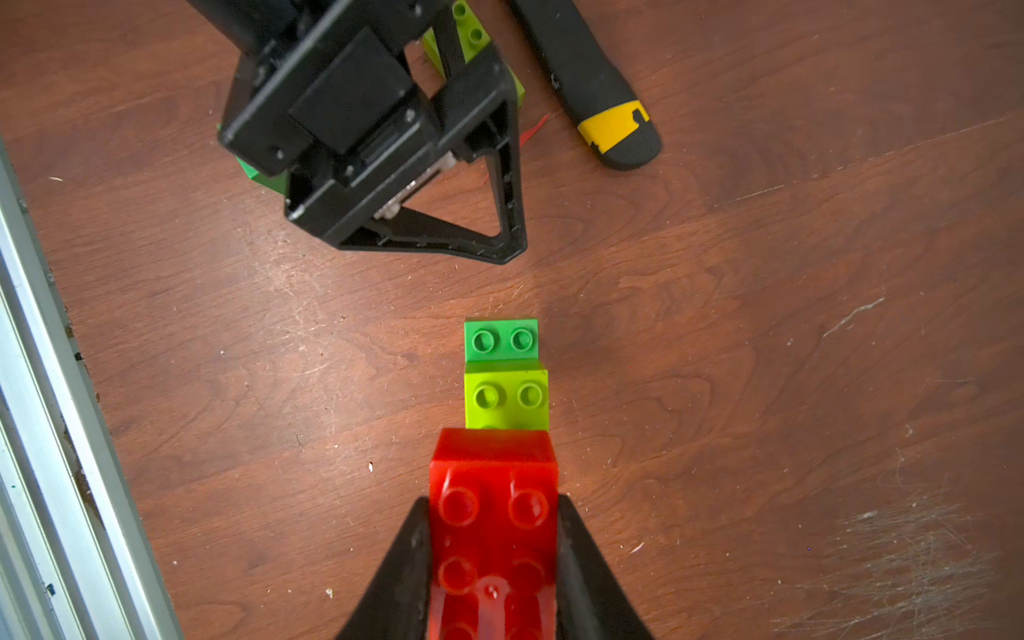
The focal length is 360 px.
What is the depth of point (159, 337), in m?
0.23
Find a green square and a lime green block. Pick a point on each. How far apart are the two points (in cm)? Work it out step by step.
Green square: at (496, 338), depth ≈ 14.7 cm
Lime green block: at (506, 388), depth ≈ 13.1 cm
Difference in the image plane ≈ 1.6 cm
Depth difference = 14.7 − 13.1 = 1.6 cm
Distance = √(difference in the image plane² + depth difference²) = √(1.6² + 1.6²) = 2.3 cm
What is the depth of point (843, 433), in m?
0.27
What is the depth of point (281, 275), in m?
0.24
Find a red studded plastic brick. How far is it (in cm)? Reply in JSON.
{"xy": [492, 470], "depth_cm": 8.4}
